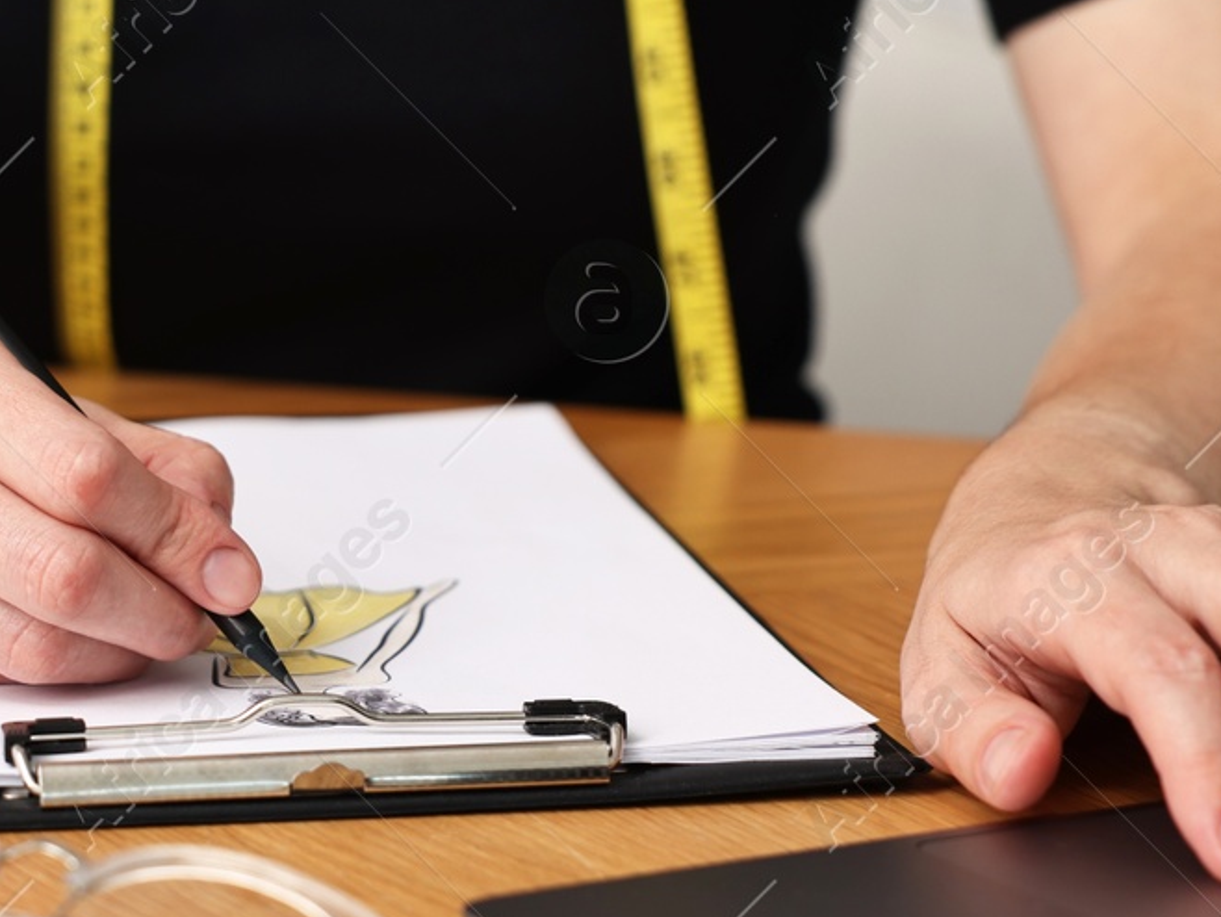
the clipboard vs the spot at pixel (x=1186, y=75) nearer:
The clipboard
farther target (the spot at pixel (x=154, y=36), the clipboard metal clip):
The spot at pixel (x=154, y=36)
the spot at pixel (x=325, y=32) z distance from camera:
105.5 cm
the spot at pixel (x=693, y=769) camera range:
69.8 cm
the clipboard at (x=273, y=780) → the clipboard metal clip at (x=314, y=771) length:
0.8 cm
